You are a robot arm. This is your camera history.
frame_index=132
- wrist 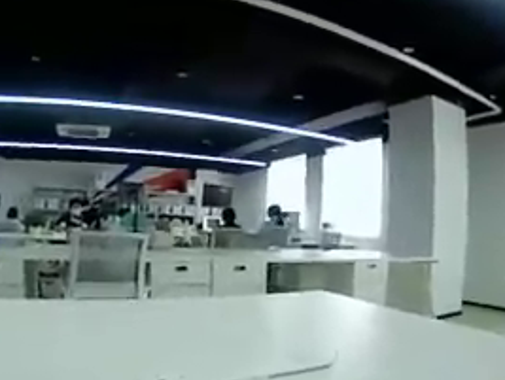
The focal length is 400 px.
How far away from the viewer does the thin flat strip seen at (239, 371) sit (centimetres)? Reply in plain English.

I'd estimate 54 cm.

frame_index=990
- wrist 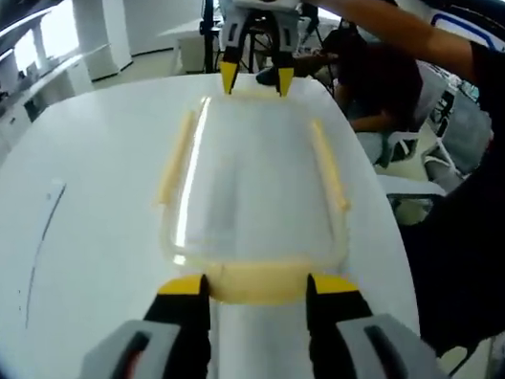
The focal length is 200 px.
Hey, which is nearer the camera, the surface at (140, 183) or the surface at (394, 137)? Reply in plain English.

The surface at (140, 183) is closer to the camera.

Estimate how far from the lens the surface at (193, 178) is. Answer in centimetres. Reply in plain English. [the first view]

The depth is 559 cm.

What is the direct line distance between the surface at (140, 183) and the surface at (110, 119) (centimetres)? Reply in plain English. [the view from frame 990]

That's roughly 27 cm.

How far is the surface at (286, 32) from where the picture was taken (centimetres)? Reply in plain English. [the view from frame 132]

I'd say 345 cm.

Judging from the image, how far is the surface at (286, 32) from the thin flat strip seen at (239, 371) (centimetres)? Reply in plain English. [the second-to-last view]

339 cm

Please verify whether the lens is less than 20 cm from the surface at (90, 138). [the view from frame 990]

no

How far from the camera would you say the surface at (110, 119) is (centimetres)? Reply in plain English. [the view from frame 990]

Somewhere near 38 cm.

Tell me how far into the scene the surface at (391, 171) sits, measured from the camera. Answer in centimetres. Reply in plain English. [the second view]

About 134 cm.

